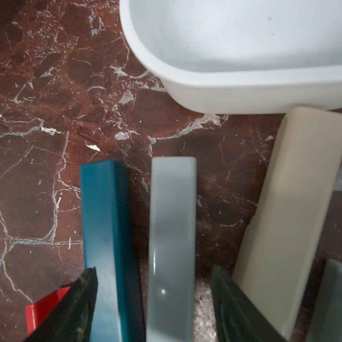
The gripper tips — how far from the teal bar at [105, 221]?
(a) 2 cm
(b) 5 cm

b

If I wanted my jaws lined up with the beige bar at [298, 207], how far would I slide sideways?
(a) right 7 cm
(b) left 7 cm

a

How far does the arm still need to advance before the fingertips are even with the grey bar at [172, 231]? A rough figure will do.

2 cm

